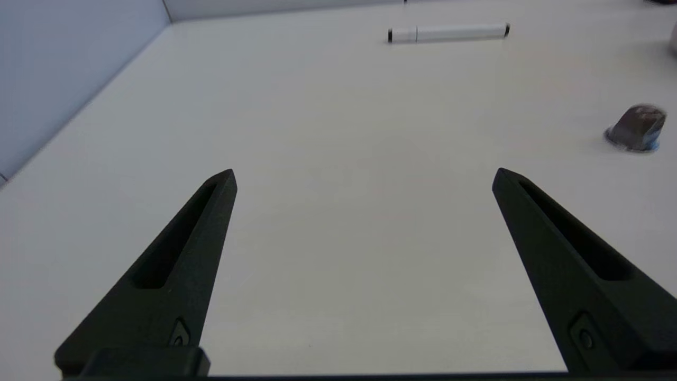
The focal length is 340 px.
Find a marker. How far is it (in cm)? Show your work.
Location: (448, 34)
Endpoints: (387, 36), (508, 31)
Apparent size = √((508 − 387)² + (36 − 31)²) = 121 px
Actual size ≈ 15.4 cm
Distance from the camera = focal length × actual size ÷ apparent size = 340 × 15.4 ÷ 121 = 43.3 cm
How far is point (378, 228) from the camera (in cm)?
22.3
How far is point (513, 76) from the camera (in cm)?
35.7
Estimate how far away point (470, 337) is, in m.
0.167
